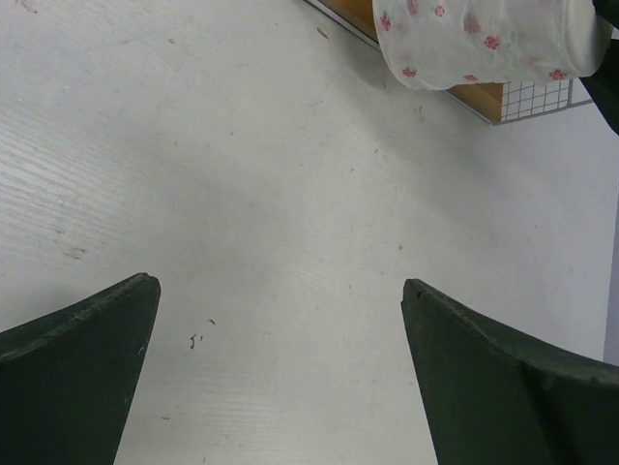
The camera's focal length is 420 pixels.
Operator: Estimate the camera's range to the point at [296, 32].
A: 83 mm
B: 566 mm
C: 299 mm
D: 158 mm
Robot: C
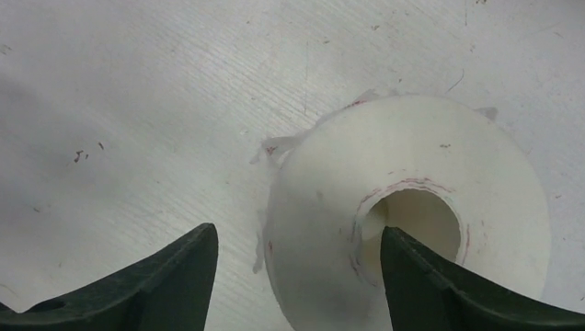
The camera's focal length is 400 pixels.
Operator: Estimate the camera's range to the point at [58, 114].
A: 54 mm
B: 578 mm
C: 263 mm
D: 120 mm
Robot: C
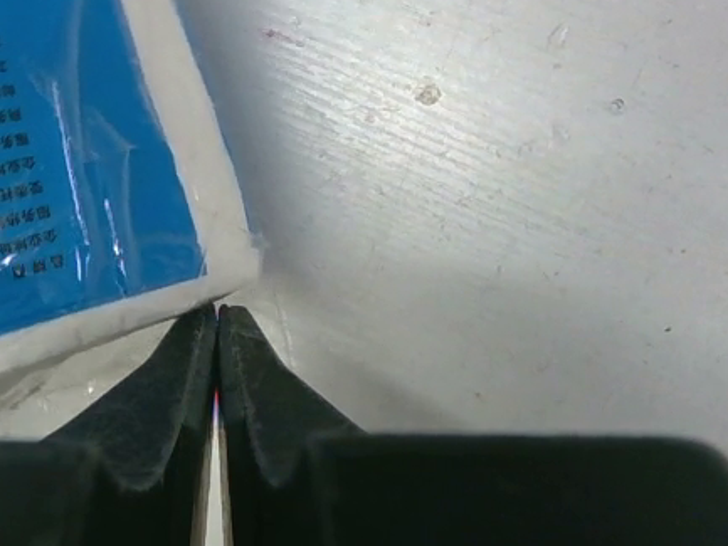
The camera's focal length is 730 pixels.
Operator: Estimate the camera's range to the point at [683, 402].
A: 49 mm
B: 185 mm
C: 95 mm
D: 25 mm
Robot: B
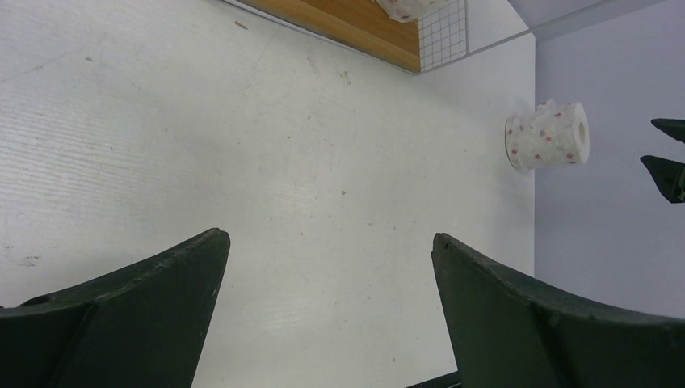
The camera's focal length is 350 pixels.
Operator: Estimate the camera's range to the point at [94, 147].
A: 225 mm
B: 126 mm
Robot: A
